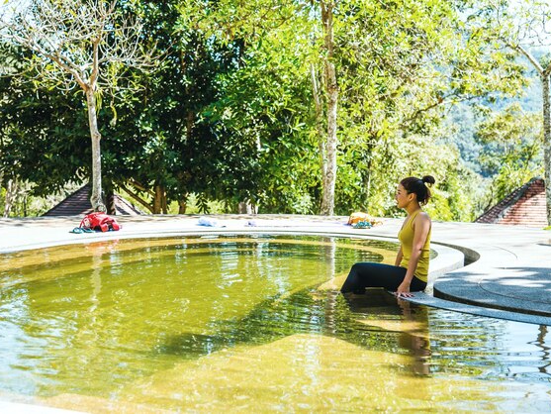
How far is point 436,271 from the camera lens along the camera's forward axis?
7.76m

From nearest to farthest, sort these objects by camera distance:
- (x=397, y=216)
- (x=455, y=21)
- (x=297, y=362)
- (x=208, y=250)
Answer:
(x=297, y=362)
(x=208, y=250)
(x=455, y=21)
(x=397, y=216)

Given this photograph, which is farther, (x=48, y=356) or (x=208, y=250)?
(x=208, y=250)

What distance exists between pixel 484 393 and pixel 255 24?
17430 millimetres

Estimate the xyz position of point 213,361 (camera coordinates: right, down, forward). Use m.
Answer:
(-0.42, 1.03, 4.18)

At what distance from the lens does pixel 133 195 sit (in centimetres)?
2752

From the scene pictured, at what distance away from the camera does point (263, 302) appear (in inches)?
246

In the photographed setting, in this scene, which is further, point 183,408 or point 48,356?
point 48,356

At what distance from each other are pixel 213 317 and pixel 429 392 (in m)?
2.44

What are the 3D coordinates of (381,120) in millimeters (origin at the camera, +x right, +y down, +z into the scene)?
(4214, -3446, 25053)

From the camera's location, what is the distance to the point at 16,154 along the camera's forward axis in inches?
935

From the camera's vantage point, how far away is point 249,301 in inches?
248

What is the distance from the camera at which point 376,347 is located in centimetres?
458

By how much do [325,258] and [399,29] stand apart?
13.9 m

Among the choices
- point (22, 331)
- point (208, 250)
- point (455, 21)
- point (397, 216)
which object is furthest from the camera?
point (397, 216)

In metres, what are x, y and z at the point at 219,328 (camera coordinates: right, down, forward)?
(-0.46, 0.99, 5.14)

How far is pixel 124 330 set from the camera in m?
5.02

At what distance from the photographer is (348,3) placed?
64.7ft

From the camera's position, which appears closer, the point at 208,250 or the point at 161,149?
the point at 208,250

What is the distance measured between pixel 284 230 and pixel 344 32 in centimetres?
978

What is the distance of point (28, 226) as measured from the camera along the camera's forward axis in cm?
1464

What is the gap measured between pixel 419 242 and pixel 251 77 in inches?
705

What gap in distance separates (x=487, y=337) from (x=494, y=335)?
9 cm
